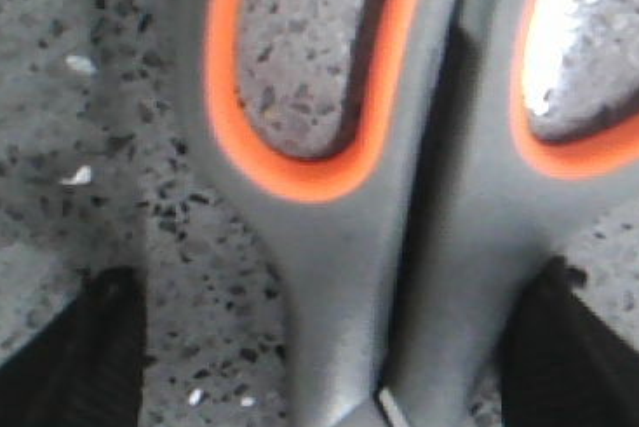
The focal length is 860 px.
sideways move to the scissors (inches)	0.3 right
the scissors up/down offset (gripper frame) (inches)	0.4 down
